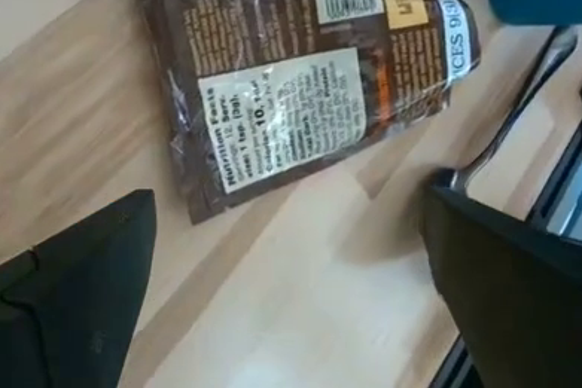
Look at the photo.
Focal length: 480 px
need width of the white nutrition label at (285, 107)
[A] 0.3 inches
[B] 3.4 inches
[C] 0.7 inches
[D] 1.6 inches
[D]

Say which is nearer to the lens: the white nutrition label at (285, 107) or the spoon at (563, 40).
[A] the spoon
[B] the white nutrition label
[B]

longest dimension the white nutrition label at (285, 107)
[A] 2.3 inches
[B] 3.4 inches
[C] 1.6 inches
[A]

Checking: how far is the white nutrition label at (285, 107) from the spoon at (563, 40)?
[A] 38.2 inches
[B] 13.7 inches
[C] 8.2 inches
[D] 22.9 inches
[C]

